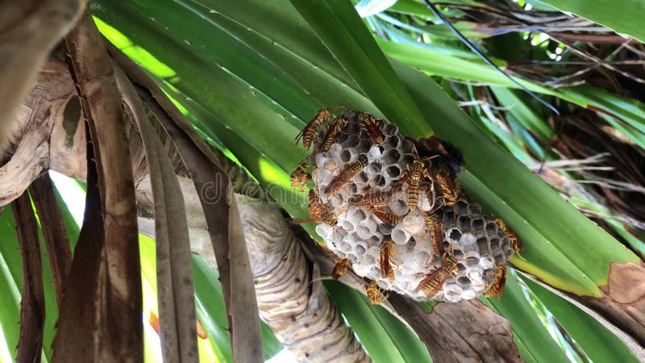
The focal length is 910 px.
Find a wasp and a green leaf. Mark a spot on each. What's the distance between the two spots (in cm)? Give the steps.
Wasp: at (414, 181), depth ≈ 35.1 cm
Green leaf: at (521, 199), depth ≈ 36.1 cm
Gap across the image ≈ 4.4 cm
Depth gap = 36.1 - 35.1 = 1.0 cm
Straight-line distance = √(gap across the image² + depth gap²) = √(4.4² + 1.0²) = 4.5 cm
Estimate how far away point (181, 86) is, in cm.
37.9
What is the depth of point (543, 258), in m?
0.367
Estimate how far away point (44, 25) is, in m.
0.182
